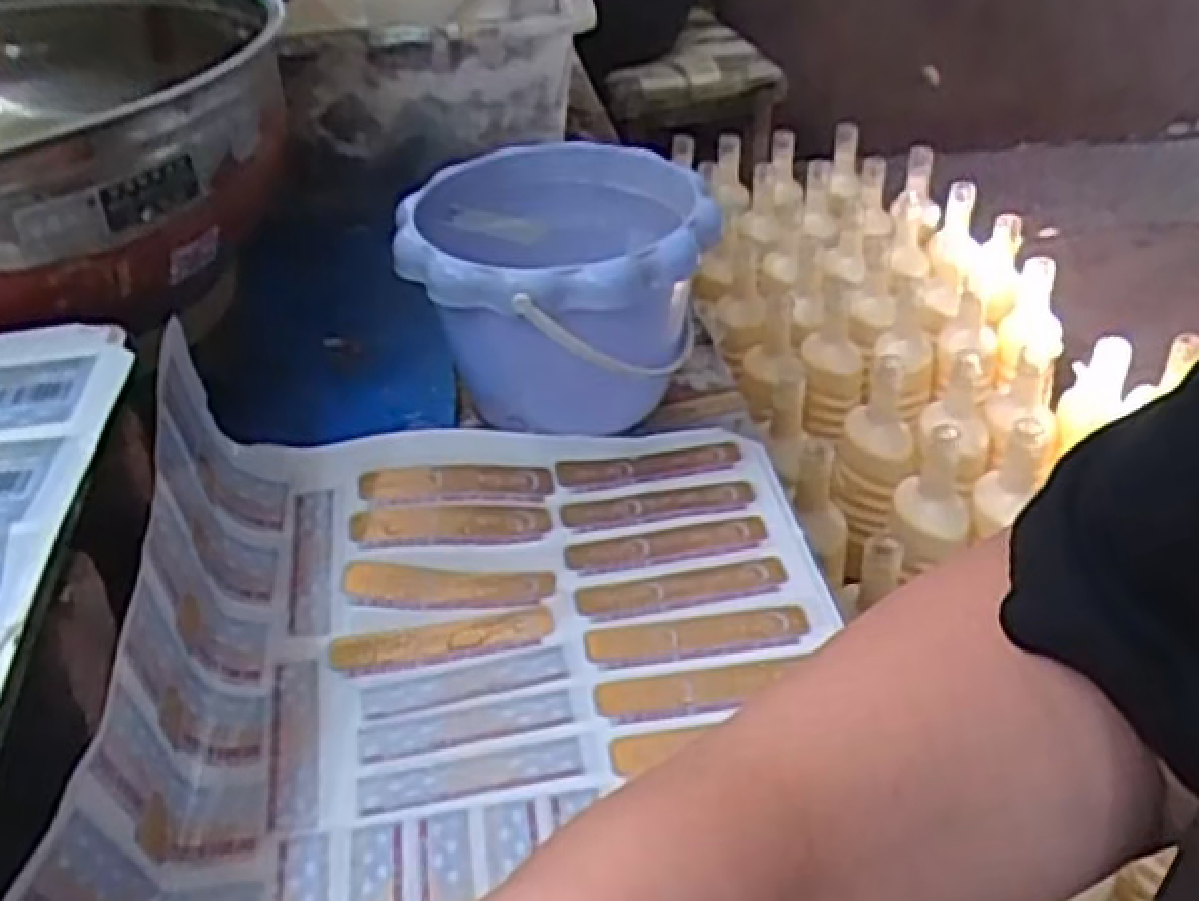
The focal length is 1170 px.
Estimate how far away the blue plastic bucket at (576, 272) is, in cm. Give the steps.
Opposite edges: (393, 236), (718, 236)
Actual size ≈ 16.7 cm
Apparent size = 718 - 393 = 325 px
Depth = focal length · actual size / apparent size = 1170 · 16.7 / 325 = 60.1 cm
